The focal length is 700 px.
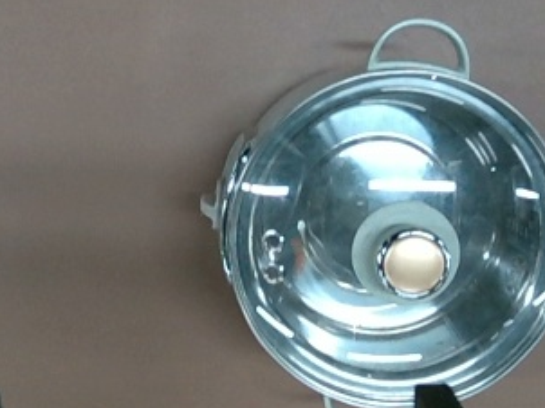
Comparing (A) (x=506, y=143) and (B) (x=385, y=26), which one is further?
(B) (x=385, y=26)

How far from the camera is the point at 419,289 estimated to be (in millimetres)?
449

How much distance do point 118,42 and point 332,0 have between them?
190 mm

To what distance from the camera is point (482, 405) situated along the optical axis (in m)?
0.66

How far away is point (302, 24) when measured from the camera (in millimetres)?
595

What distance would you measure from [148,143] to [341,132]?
17.2cm

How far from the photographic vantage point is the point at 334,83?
1.559 ft

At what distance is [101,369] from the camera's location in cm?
64.9

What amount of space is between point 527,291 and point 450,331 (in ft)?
0.23

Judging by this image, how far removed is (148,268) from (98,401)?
135mm

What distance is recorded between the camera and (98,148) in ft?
2.01

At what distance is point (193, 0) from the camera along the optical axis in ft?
1.94

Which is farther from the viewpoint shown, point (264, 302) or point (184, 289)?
point (184, 289)

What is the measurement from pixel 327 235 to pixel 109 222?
0.648ft

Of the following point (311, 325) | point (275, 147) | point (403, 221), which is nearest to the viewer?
point (403, 221)

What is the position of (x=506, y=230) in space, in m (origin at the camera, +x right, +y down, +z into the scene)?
(0.179, 0.019, 0.544)

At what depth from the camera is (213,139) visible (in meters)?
0.61

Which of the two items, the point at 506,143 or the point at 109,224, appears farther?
the point at 109,224

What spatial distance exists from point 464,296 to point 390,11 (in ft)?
0.81

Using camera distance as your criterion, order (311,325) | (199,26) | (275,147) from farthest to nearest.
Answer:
(199,26) > (311,325) > (275,147)

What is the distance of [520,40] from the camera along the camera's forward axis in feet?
1.96

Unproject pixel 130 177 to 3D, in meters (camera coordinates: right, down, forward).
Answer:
(-0.126, -0.024, 0.618)

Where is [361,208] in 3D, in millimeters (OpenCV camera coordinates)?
(72, 3, 575)
